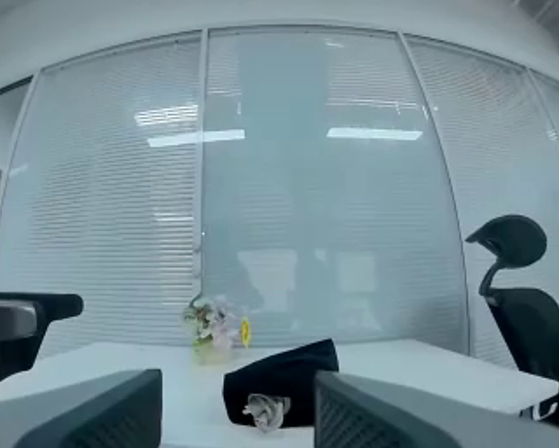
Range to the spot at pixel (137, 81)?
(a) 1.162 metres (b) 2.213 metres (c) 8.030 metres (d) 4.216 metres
(a) 1.162 metres
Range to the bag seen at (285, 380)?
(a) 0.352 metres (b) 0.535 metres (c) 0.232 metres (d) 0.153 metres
(a) 0.352 metres
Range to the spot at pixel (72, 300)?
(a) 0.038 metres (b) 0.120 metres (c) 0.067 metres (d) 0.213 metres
(d) 0.213 metres
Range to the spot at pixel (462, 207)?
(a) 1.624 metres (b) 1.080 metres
(b) 1.080 metres
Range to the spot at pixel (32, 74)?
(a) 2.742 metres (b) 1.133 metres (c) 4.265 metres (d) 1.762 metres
(b) 1.133 metres
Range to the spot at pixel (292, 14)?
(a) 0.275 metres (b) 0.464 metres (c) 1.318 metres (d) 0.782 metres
(c) 1.318 metres
